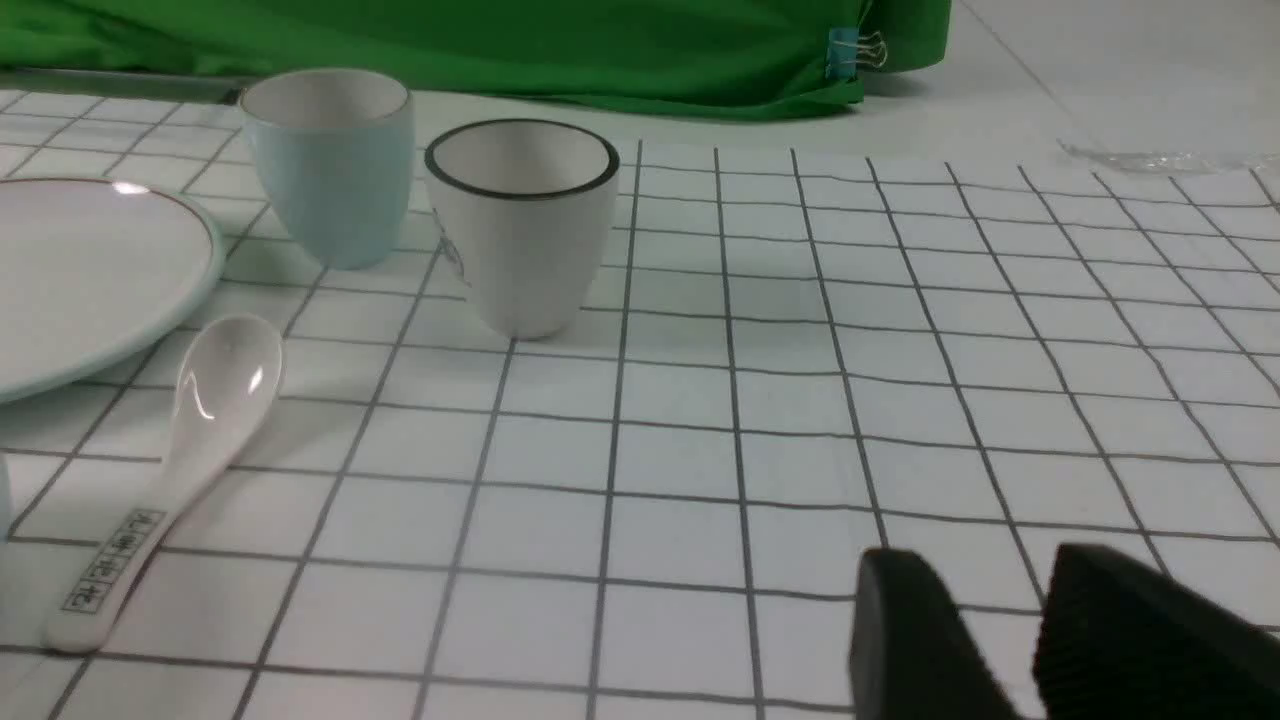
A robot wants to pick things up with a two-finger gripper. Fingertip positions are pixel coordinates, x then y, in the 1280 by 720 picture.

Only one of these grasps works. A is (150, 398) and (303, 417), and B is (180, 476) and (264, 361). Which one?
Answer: A

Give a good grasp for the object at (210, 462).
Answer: [[132, 412], [319, 416]]

